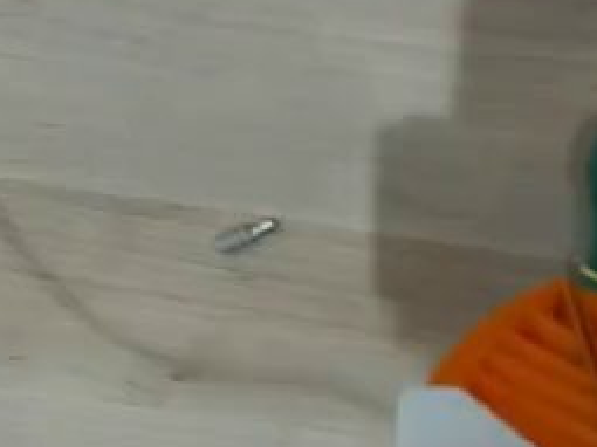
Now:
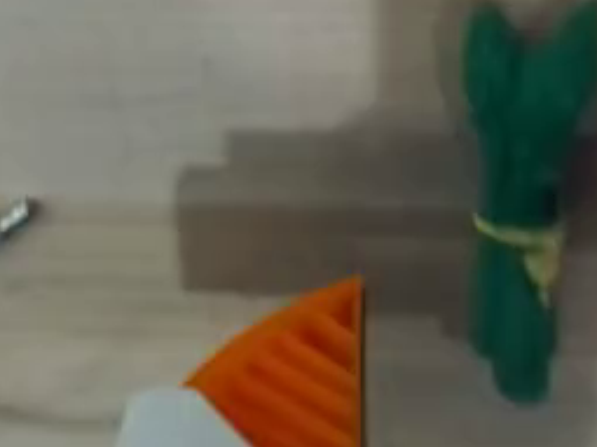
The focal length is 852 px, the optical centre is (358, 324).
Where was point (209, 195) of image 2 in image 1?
[398, 228]
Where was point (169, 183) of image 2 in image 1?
[361, 218]
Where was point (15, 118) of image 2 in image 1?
[279, 160]
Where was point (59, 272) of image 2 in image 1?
[282, 270]
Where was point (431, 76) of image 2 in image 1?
[566, 165]
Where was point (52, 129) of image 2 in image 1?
[302, 171]
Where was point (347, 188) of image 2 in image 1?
[495, 235]
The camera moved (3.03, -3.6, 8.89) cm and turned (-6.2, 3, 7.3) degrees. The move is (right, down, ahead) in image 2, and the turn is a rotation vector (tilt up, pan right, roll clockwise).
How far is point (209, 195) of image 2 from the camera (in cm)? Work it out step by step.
In image 1: (398, 228)
Lens distortion: small
Corrected for the turn = (398, 228) rotated by (6.2, -3, -7.3) degrees = (335, 132)
Disparity in x = 335 - 209 = 126 px
Pixels from centre = 335 - 358 = -23 px
Depth = (focal length * move right - pixels from centre * move ahead) / disparity = (852 * 3.03 - (-23) * 8.89) / 126 = (2581.56 - (-204.47)) / 126 = 2786.03 / 126 = 22.1 cm
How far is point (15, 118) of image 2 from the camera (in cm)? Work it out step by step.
In image 1: (279, 160)
Lens distortion: small
Corrected for the turn = (279, 160) rotated by (6.2, -3, -7.3) degrees = (204, 75)
Disparity in x = 204 - 15 = 189 px
Pixels from centre = 204 - 358 = -154 px
Depth = (focal length * move right - pixels from centre * move ahead) / disparity = (852 * 3.03 - (-154) * 8.89) / 189 = (2581.56 - (-1369.06)) / 189 = 3950.62 / 189 = 20.9 cm
